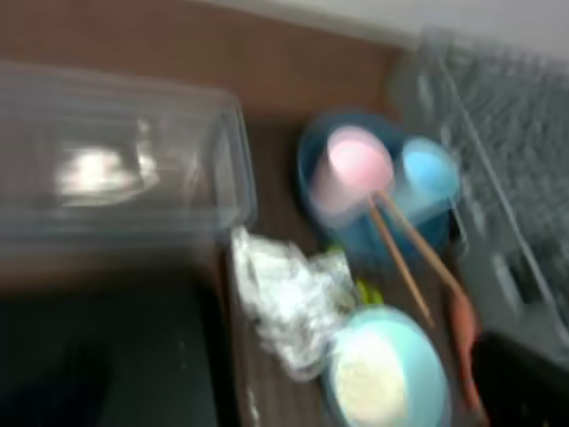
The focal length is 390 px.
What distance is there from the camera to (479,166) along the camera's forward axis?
474 millimetres

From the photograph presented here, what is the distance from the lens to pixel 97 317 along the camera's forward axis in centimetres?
33.3

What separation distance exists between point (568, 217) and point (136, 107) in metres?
0.64

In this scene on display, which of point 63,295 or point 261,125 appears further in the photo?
point 261,125

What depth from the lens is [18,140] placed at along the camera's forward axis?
0.35 meters

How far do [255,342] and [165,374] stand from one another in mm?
85

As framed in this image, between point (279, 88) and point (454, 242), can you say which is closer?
point (454, 242)

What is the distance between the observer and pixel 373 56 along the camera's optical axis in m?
0.67

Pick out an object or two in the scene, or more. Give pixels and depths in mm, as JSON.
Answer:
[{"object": "tub", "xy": [65, 155], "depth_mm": 381}]

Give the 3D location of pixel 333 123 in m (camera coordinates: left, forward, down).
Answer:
(-0.062, 0.484, -0.113)

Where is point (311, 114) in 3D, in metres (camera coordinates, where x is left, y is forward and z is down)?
(-0.038, 0.547, -0.140)

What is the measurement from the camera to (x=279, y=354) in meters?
0.37

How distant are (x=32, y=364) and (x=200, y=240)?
161 mm

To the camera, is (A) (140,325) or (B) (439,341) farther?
(B) (439,341)

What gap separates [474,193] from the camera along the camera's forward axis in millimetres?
478

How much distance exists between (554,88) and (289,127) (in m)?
0.58

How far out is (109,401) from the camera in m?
0.31

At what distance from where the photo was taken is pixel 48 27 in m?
0.47
